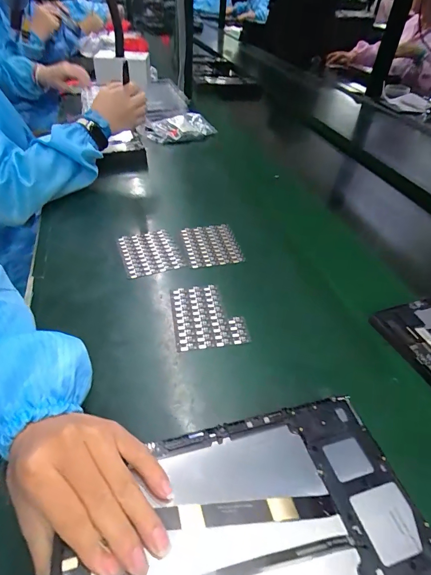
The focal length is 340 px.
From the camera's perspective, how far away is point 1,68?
0.877 meters

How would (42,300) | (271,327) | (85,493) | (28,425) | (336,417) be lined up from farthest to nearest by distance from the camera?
1. (271,327)
2. (42,300)
3. (336,417)
4. (28,425)
5. (85,493)

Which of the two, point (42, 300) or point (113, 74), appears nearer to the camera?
point (42, 300)

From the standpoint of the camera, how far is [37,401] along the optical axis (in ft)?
0.899

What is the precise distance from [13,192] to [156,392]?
0.395 m

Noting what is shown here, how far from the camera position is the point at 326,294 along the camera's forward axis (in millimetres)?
539

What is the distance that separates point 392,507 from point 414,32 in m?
2.114

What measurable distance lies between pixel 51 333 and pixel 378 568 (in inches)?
11.78

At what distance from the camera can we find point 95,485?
0.716ft

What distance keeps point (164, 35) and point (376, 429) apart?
2856 mm

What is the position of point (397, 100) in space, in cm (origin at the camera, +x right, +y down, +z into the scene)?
(70.3, -72.4, 133.4)

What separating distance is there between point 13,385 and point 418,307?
0.440 meters

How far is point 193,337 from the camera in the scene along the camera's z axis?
38.8 cm

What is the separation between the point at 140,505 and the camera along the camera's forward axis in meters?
0.222

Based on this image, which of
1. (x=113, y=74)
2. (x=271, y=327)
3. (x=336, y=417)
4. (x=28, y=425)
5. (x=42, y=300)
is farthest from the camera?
(x=113, y=74)

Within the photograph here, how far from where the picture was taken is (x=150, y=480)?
0.238 m

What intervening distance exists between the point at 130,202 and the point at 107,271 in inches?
10.39

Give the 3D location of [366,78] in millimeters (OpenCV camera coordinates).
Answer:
(660, -913, 1503)

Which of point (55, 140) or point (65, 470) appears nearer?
point (65, 470)

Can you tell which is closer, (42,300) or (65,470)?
(65,470)

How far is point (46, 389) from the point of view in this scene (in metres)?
0.280

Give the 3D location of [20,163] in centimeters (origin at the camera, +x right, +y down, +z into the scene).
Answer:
(-30.4, -19.2, 53.5)

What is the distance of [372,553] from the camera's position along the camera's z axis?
0.226 metres
